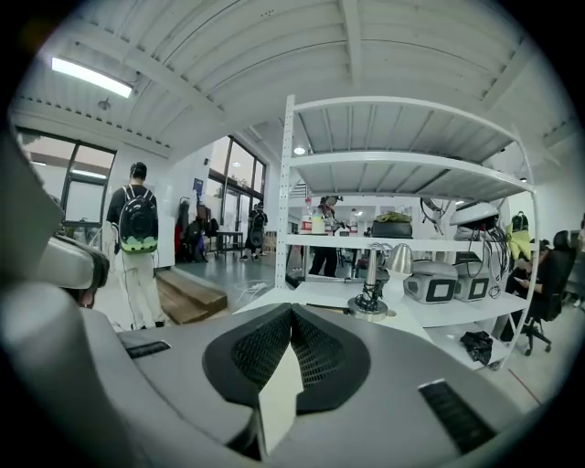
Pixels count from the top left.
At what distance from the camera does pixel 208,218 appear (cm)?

324.3 cm

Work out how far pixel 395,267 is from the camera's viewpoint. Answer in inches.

9.4 in

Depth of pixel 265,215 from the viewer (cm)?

356.9 cm

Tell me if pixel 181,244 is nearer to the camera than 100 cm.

No

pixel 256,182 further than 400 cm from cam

Yes

